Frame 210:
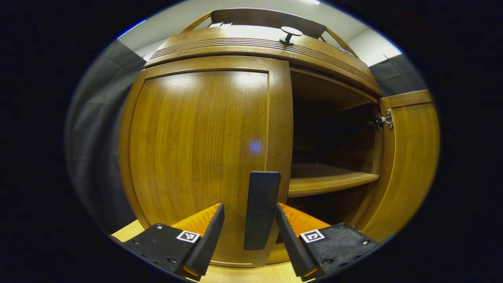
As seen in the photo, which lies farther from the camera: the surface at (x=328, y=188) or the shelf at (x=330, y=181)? shelf at (x=330, y=181)
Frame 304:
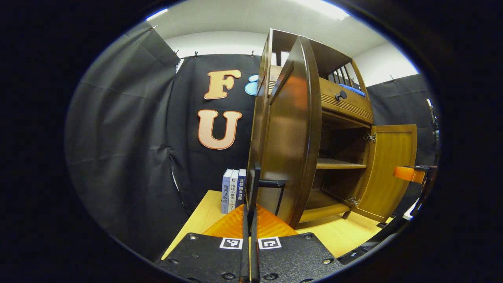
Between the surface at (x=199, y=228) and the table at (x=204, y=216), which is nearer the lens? surface at (x=199, y=228)
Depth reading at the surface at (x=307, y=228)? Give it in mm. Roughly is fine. 441
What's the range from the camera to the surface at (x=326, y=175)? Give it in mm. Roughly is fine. 767
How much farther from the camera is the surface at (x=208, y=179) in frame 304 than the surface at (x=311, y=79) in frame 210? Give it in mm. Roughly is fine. 739
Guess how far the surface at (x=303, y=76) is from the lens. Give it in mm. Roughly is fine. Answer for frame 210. 181
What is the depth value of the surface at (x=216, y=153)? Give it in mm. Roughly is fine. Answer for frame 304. 902
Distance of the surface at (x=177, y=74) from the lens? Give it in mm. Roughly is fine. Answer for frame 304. 823
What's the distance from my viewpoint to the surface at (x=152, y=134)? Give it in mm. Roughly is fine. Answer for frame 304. 664
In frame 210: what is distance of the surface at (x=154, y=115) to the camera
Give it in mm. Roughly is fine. 138
